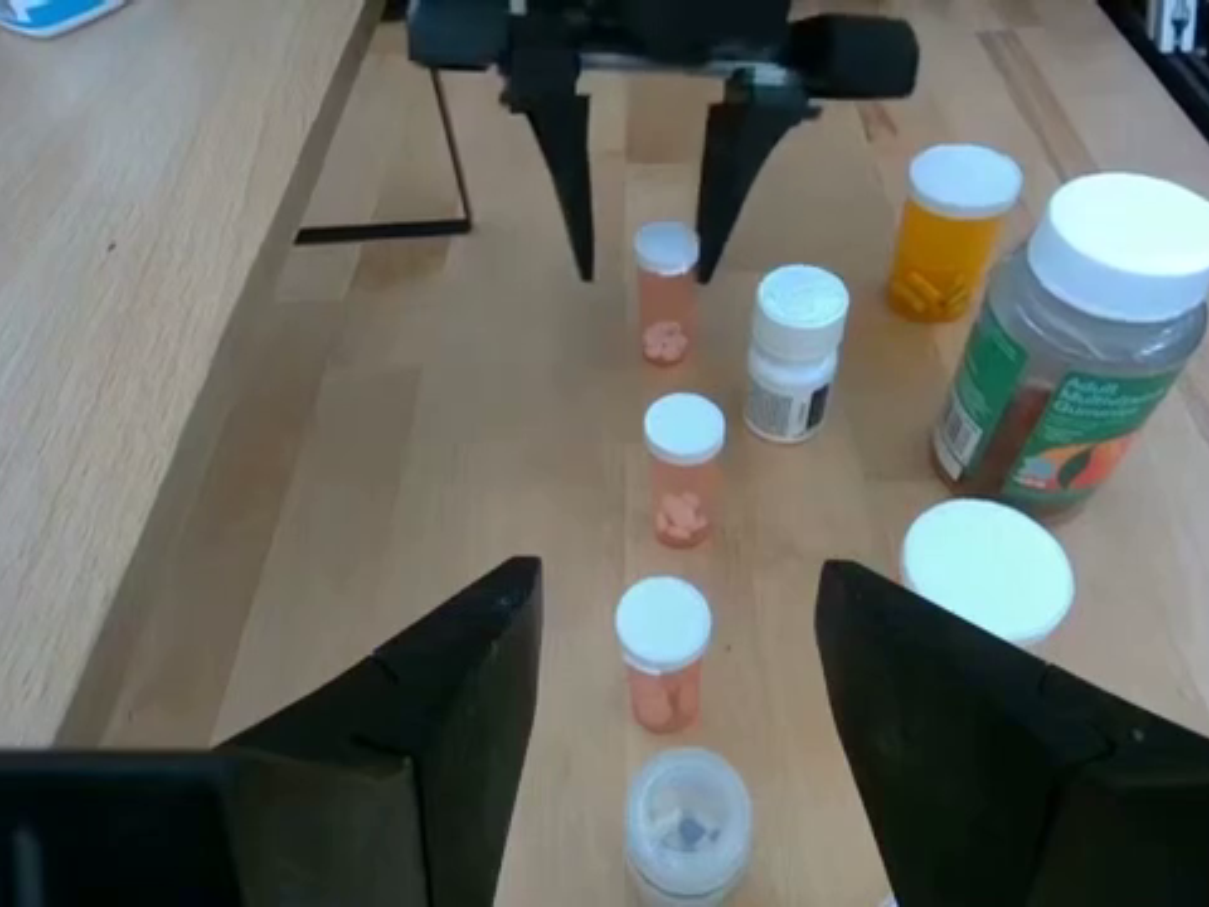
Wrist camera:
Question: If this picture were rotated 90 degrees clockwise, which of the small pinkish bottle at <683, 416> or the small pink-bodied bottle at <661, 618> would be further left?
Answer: the small pink-bodied bottle

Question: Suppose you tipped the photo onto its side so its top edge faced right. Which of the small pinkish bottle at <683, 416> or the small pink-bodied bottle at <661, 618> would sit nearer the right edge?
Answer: the small pinkish bottle

